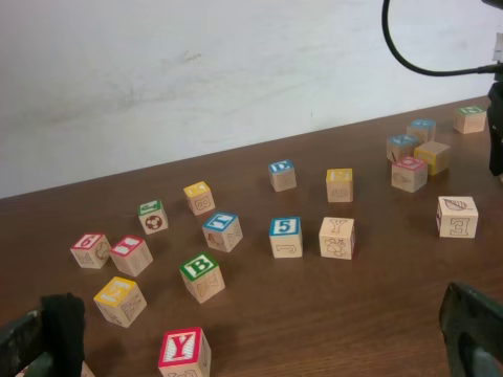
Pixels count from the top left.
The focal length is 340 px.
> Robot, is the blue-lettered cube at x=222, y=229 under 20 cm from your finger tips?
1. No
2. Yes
1.
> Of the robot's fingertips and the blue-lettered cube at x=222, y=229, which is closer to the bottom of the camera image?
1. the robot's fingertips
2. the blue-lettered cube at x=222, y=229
1.
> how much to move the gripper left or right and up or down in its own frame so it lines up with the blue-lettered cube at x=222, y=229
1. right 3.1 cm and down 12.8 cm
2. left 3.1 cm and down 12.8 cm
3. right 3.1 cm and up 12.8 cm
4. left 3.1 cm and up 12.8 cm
2.
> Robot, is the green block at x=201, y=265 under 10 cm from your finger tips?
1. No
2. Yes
1.
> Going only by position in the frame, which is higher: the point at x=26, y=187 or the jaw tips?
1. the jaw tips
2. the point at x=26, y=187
2.
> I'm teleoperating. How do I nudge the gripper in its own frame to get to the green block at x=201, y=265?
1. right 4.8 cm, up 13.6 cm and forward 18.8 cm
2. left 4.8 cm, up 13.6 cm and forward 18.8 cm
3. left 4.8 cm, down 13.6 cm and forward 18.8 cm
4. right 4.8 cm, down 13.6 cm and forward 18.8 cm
3.
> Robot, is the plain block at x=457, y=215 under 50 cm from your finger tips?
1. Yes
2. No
1.
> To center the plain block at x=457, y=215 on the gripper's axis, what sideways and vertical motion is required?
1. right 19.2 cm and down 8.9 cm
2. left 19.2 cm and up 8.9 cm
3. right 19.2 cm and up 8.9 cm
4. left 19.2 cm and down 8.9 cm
1.
